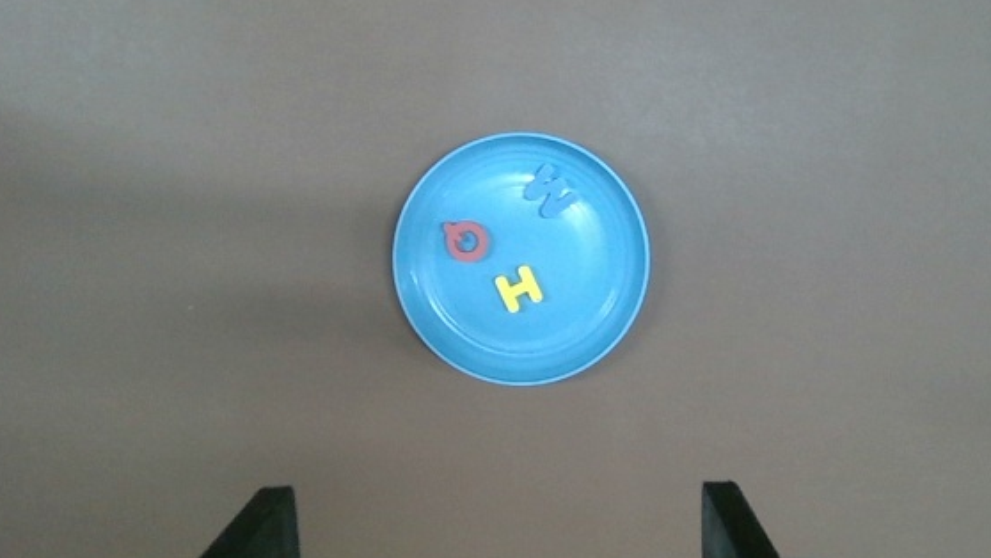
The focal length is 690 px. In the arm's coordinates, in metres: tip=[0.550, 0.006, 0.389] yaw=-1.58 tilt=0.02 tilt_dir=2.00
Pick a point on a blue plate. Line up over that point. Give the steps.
Blue plate: pixel (521, 244)
Spot straight below the gripper: (539, 256)
Gap right in the image ≈ -0.015 m
Gap up in the image ≈ 0.010 m
Image right, in the arm's axes = (cos(yaw), sin(yaw)) = (cos(-1.58), sin(-1.58)) = (-0.009, -1.000)
Image up, in the arm's axes = (-sin(yaw), cos(yaw)) = (1.000, -0.009)
Move = gap right · image right + gap up · image up = -0.015 · (-0.009, -1.000) + 0.010 · (1.000, -0.009) = (0.010, 0.015) m
New position = tip + move = (0.550, 0.006) + (0.010, 0.015) = (0.560, 0.021) m
Length of the move = √(0.010² + 0.015²) = 0.018 m
Lined up before moving (within 0.02 m)? 0.018 < 0.02, so yes
